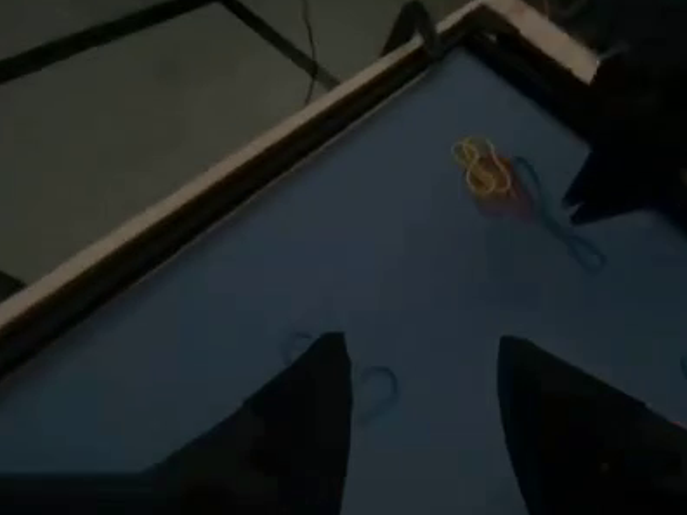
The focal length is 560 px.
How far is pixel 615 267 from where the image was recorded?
0.54 m

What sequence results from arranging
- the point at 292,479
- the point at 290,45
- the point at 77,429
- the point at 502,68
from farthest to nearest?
the point at 290,45 > the point at 502,68 > the point at 77,429 > the point at 292,479

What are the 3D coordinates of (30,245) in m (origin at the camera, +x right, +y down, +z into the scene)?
(-0.662, -0.025, 1.229)

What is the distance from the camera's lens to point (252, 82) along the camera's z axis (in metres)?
1.72

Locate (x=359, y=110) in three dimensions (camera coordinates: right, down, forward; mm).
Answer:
(17, -143, 550)

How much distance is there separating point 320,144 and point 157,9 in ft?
5.00

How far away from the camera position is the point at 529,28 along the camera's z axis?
2.408 feet

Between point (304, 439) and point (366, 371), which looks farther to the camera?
point (366, 371)

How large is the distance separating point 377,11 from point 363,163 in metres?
1.88

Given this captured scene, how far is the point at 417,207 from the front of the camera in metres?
0.51

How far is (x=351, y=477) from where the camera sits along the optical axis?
362mm

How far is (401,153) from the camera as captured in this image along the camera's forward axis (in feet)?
1.78

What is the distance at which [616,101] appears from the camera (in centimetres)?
41.4

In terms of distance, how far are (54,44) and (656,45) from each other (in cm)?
160.7

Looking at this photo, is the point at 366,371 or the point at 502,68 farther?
the point at 502,68

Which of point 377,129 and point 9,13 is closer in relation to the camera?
point 377,129

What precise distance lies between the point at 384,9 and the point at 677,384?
80.54 inches

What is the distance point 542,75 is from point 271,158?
38.2 centimetres

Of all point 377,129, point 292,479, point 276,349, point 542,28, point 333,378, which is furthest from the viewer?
point 542,28

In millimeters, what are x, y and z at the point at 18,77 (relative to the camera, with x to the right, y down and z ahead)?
(-820, -456, 1472)

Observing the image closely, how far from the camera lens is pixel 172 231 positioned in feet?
1.35

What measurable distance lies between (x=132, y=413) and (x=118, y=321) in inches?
2.50

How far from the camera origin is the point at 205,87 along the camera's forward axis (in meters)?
1.64
